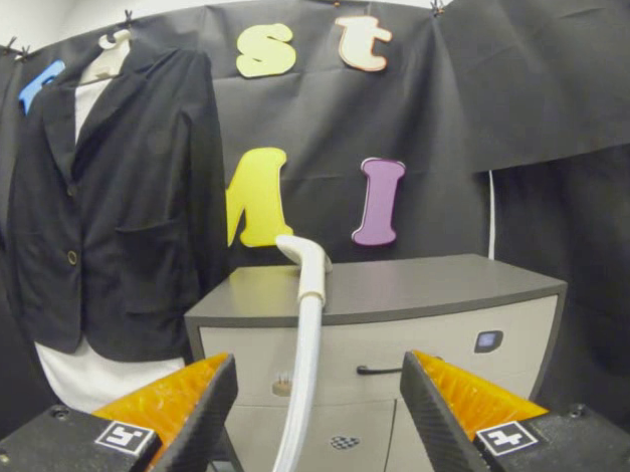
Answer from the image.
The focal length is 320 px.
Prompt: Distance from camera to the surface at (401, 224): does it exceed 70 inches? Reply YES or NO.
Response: NO

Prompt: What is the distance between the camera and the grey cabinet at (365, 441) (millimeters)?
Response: 392 millimeters

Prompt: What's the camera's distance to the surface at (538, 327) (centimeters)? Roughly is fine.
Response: 38 centimeters

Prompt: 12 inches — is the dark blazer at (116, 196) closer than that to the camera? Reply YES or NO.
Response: NO

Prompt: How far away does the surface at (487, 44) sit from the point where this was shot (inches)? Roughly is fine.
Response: 27 inches

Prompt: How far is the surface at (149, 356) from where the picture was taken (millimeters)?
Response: 418 millimeters

